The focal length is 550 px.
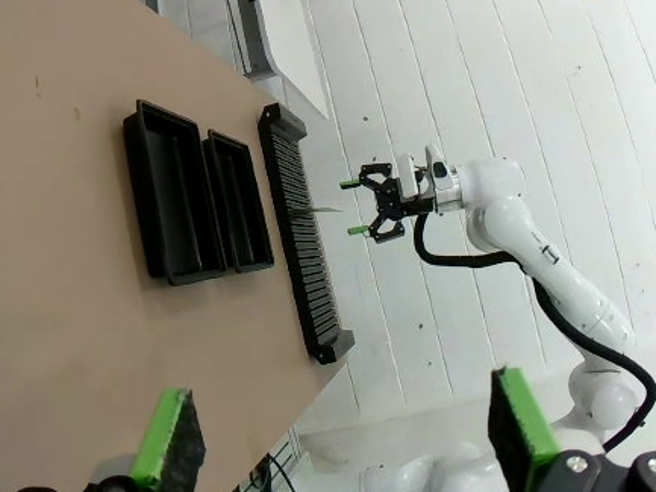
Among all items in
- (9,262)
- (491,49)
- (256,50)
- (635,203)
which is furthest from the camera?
(491,49)

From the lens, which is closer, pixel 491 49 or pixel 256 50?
pixel 256 50

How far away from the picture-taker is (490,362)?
6.582ft

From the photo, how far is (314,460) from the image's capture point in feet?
7.147

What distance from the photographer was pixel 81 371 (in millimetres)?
387

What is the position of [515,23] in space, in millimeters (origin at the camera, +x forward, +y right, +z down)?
(2000, 755, -900)

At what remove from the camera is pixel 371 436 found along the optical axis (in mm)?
2108

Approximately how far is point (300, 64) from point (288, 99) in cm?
13.4

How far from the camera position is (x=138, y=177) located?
523 mm

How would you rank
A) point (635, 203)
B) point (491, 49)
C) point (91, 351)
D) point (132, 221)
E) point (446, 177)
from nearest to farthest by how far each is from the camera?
point (91, 351) → point (132, 221) → point (446, 177) → point (635, 203) → point (491, 49)

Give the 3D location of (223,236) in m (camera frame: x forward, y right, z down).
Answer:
(0.682, -0.132, -0.011)

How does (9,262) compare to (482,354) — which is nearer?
(9,262)

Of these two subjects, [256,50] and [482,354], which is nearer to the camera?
[256,50]

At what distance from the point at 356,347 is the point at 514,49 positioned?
1348 mm

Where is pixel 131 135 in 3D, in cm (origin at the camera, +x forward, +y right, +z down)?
(52.2, -20.0, -10.9)

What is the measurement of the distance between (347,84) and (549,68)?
2.693ft

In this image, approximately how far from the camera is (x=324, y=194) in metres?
2.181

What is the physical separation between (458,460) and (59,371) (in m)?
0.826

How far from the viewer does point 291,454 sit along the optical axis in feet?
3.592

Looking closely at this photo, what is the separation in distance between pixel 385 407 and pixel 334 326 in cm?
118.6

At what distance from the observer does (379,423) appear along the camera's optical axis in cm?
211.0

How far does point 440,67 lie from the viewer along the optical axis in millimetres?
2074

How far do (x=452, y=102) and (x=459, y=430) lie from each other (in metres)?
1.291
